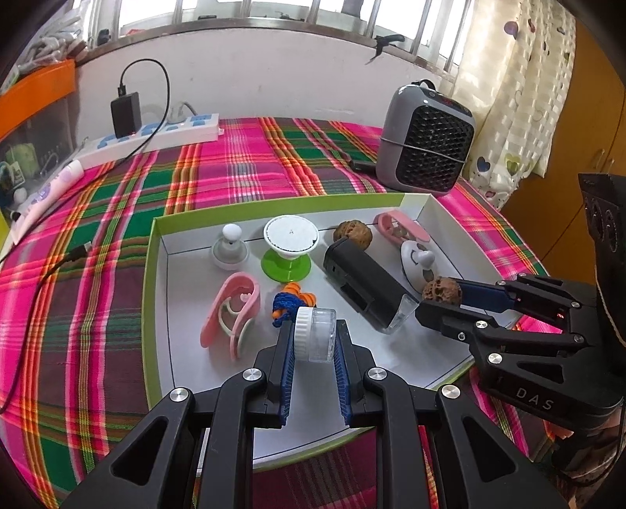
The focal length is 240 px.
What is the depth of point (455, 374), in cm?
10.0
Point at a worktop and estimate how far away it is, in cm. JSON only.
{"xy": [235, 172], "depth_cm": 23.6}
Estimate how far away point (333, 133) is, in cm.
38.3
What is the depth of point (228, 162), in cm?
25.4
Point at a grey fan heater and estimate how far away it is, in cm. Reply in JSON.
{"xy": [429, 143], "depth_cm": 21.7}
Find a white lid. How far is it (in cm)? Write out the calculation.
Location: (315, 333)
Endpoints: (294, 333), (335, 336)
Apparent span = sqrt((335 - 294)^2 + (336 - 333)^2) = 41 px
Physical span ≈ 1.9 cm
Distance = focal length * physical span / apparent span = 240 * 1.9 / 41 = 11.1 cm
